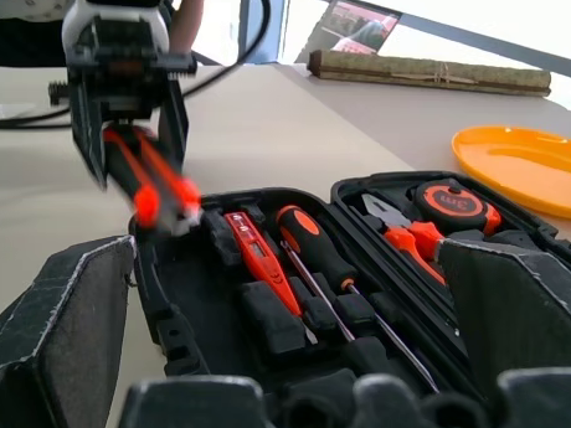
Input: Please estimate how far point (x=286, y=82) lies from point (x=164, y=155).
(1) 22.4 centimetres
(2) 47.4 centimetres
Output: 2
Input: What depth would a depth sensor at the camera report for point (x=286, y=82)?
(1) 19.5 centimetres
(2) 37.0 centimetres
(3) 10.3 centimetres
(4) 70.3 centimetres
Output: 4
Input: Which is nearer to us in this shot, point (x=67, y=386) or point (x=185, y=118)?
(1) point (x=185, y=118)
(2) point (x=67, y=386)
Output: 2
